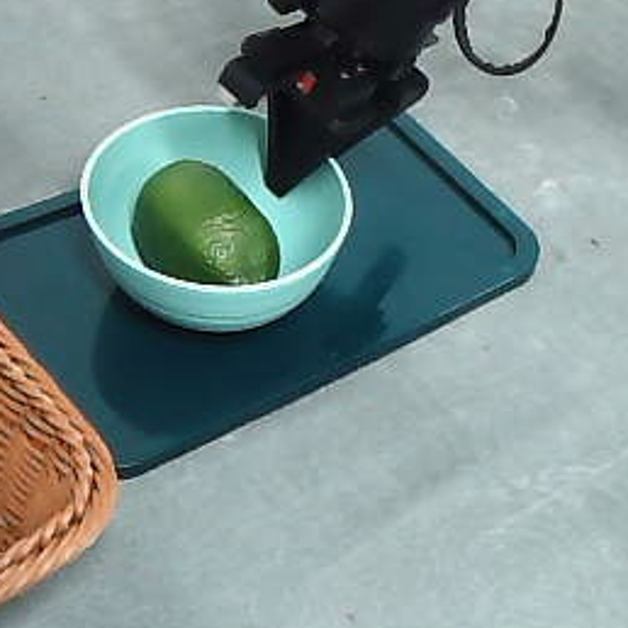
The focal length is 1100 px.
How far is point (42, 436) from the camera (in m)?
0.41
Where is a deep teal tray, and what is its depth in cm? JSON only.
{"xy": [434, 271], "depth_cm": 55.6}
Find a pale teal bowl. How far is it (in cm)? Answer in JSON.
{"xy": [159, 298], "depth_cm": 48.1}
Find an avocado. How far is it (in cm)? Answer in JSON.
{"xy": [205, 225], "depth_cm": 49.5}
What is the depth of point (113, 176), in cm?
51.0
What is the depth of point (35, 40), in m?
0.64
